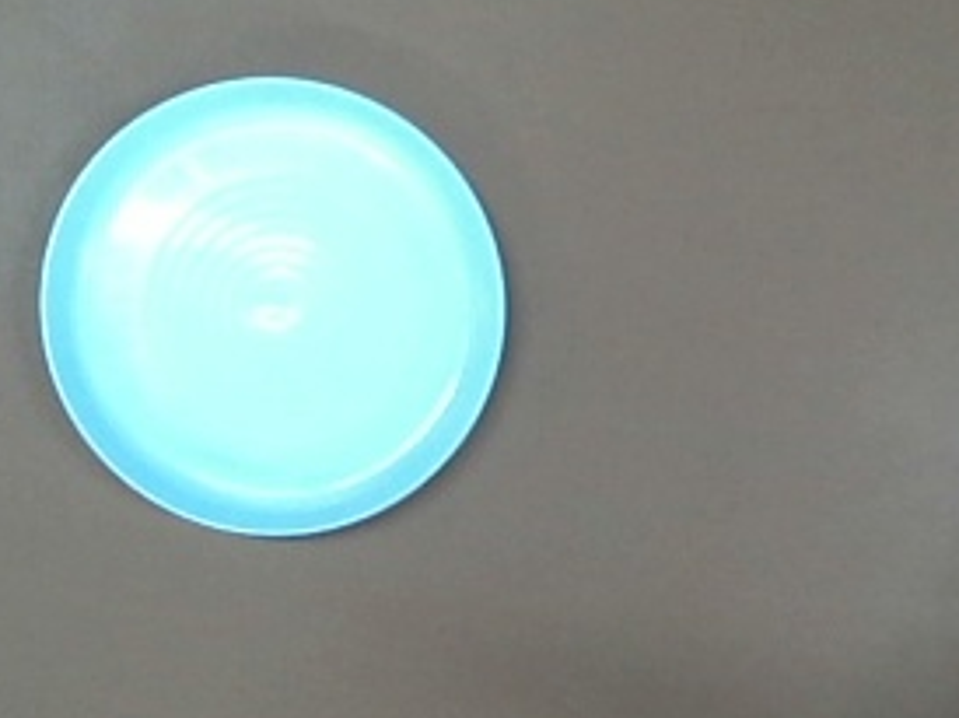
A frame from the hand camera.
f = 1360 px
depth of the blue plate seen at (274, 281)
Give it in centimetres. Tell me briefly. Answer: It's roughly 56.5 centimetres from the lens.
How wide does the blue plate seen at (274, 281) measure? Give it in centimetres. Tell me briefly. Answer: roughly 18.6 centimetres
